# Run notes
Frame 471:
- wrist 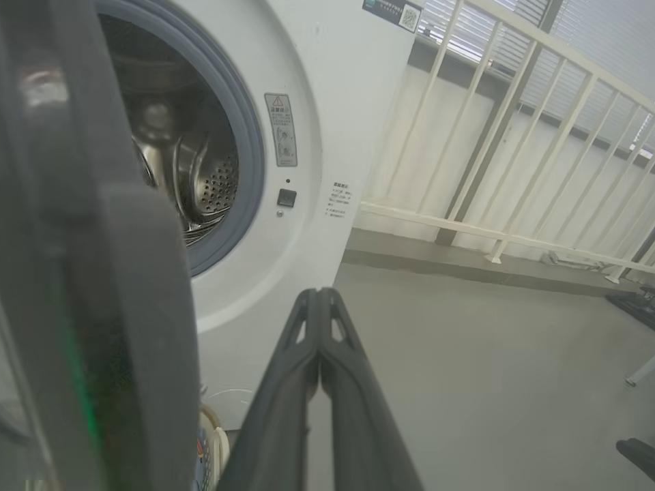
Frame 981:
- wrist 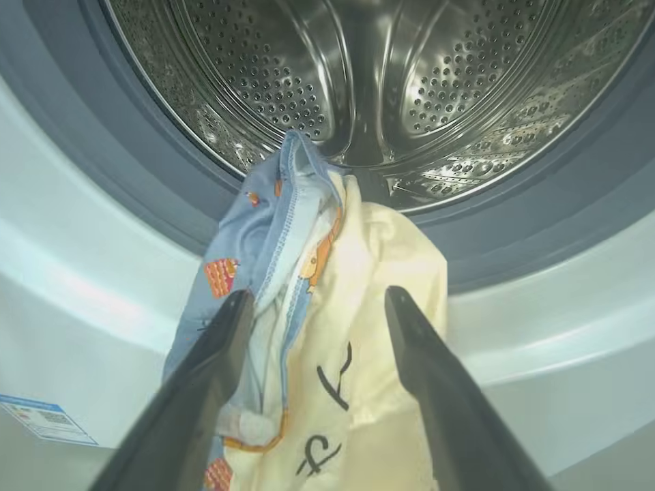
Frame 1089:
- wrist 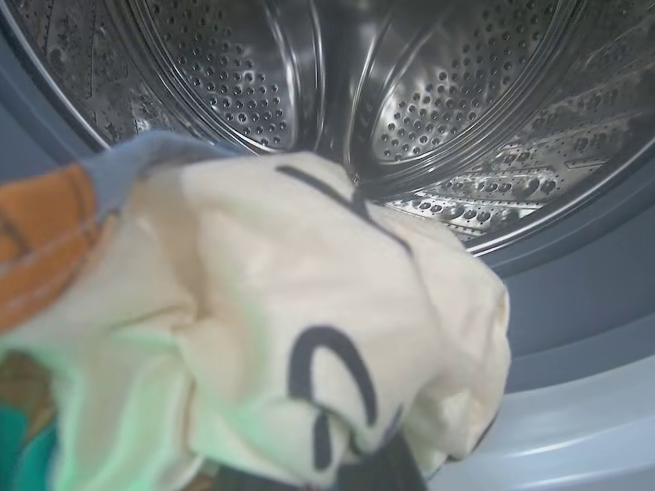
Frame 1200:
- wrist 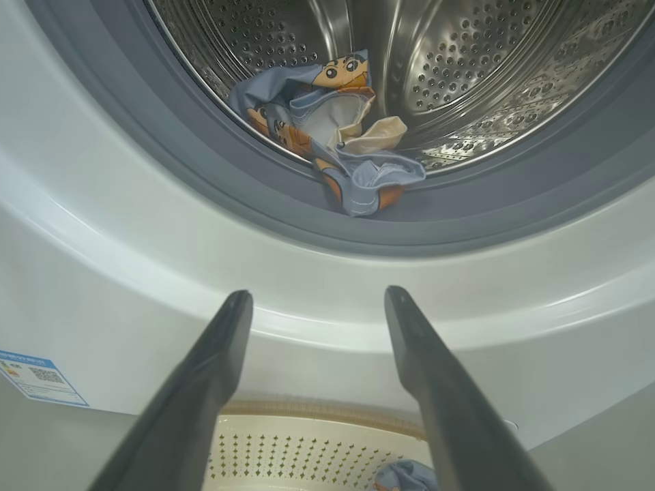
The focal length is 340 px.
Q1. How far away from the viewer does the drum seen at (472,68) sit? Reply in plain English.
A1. Looking through the camera, the drum seen at (472,68) is about 0.42 meters away.

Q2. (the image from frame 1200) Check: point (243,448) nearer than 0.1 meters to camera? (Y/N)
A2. N

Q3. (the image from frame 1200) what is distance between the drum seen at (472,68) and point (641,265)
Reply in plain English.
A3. The drum seen at (472,68) and point (641,265) sit about 0.33 meters from each other.

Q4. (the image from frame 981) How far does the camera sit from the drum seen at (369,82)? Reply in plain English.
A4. Relative to the camera, the drum seen at (369,82) sits at a depth of 0.40 meters.

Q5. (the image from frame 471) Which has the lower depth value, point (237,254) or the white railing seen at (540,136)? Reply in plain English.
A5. The nearer to the camera, of point (237,254) and the white railing seen at (540,136), is point (237,254).

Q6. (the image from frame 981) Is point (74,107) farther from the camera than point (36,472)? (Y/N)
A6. N

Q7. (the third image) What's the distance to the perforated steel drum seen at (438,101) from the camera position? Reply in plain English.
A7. From where the picture was taken, the perforated steel drum seen at (438,101) is about 0.38 meters away.

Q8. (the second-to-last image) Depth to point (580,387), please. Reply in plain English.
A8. The estimated depth of point (580,387) from the camera is 0.15 meters.

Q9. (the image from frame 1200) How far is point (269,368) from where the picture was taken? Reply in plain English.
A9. The z-distance from the camera to point (269,368) is 0.27 meters.

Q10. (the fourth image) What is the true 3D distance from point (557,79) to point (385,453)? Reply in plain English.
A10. In the real scene, point (557,79) and point (385,453) are separated by 0.45 meters, point to point.

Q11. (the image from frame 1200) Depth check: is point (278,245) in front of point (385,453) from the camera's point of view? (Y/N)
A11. Y

